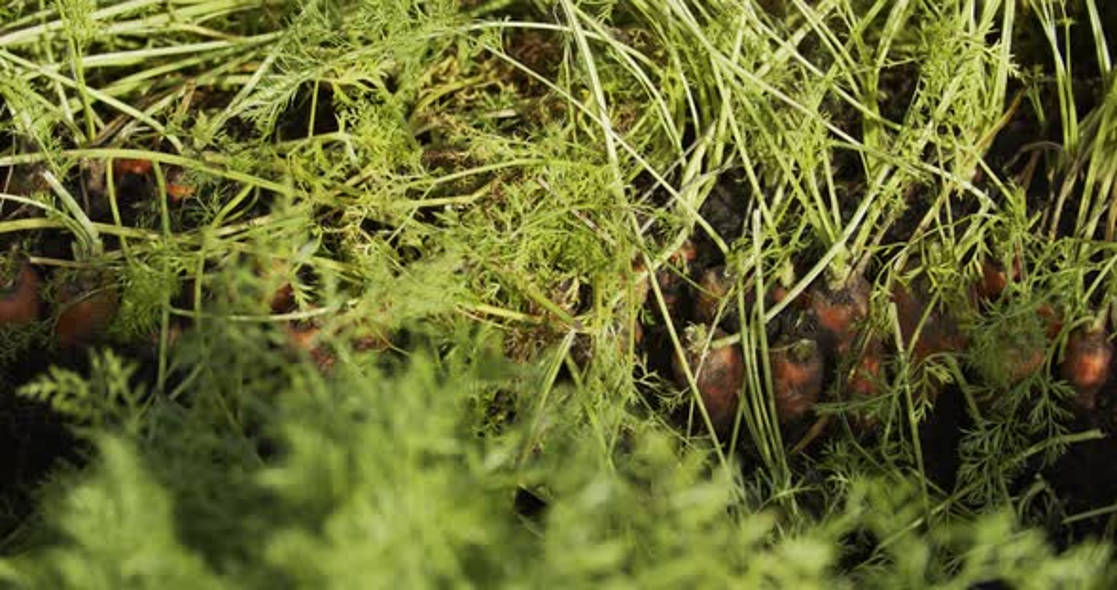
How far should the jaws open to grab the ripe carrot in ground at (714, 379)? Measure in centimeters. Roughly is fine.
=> 4 centimeters
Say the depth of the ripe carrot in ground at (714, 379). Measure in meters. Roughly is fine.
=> 1.08 meters
